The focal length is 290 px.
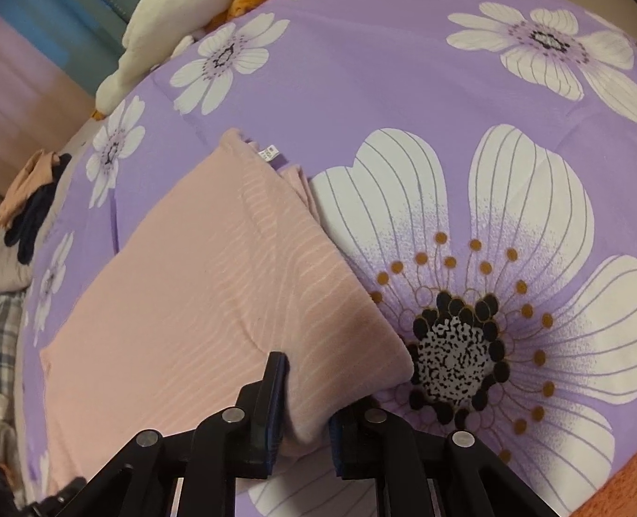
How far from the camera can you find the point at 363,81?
8.24 inches

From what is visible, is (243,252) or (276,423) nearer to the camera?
(276,423)

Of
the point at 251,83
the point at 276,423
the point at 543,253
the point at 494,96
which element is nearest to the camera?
the point at 276,423

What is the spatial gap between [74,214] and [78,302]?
1.306ft

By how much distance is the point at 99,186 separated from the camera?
0.452 m

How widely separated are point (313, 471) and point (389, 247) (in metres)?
0.106

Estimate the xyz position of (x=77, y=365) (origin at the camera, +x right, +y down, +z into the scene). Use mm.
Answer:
(-250, 103, 205)

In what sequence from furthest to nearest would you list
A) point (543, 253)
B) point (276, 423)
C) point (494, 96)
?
point (494, 96) → point (543, 253) → point (276, 423)

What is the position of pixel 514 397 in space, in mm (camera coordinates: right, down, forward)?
(75, 50, 80)

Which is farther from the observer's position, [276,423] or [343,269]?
[343,269]

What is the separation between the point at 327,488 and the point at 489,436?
2.70 inches

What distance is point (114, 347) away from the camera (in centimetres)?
18.7

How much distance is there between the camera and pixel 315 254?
0.437 feet

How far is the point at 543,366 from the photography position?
0.080 m

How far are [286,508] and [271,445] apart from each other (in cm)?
6.4

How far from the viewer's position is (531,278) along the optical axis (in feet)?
0.318

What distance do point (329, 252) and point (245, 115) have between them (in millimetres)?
220

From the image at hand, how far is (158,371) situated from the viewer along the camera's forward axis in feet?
0.503

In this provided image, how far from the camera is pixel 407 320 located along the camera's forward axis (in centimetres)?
11.3

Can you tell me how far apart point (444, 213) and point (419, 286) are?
40 millimetres

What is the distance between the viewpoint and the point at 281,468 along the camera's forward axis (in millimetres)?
102

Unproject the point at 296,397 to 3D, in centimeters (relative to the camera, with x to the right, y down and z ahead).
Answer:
(-0.7, 4.7, 9.0)

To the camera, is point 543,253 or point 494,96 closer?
point 543,253
